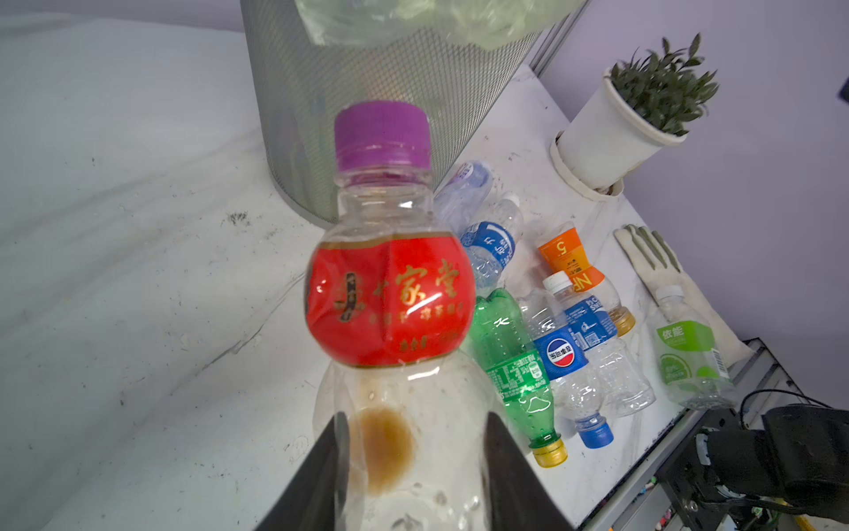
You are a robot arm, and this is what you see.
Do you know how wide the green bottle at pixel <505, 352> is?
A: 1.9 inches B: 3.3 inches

A

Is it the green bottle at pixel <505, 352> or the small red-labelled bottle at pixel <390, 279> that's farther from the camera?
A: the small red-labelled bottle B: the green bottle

B

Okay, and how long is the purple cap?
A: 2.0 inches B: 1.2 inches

B

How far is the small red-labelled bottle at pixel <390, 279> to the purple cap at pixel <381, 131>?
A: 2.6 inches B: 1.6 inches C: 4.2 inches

B

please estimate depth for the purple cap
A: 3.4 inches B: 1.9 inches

A

